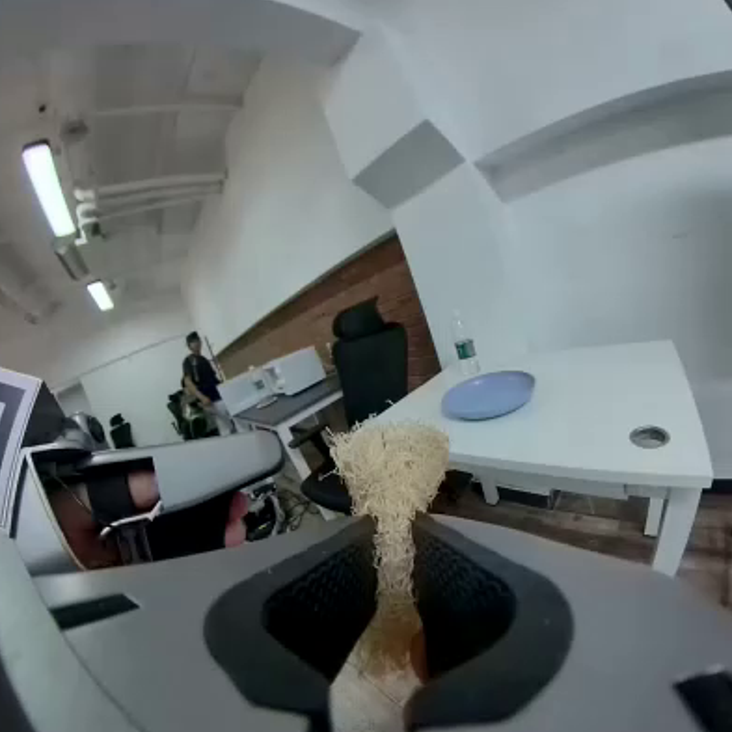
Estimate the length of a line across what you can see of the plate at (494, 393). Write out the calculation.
True size ~ 23.0 cm
Opposite edges: (443, 403), (533, 388)
Size in pixels = sqrt((533 - 443)**2 + (403 - 388)**2) = 91 px
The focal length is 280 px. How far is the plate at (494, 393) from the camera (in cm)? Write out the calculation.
Distance = focal length * true size / size in pixels = 280 * 23.0 / 91 = 70.8 cm
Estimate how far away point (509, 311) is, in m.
0.94
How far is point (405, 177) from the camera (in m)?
0.93
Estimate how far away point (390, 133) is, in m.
0.78
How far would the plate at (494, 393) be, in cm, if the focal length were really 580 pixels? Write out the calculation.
Distance = focal length * true size / size in pixels = 580 * 23.0 / 91 = 146.6 cm
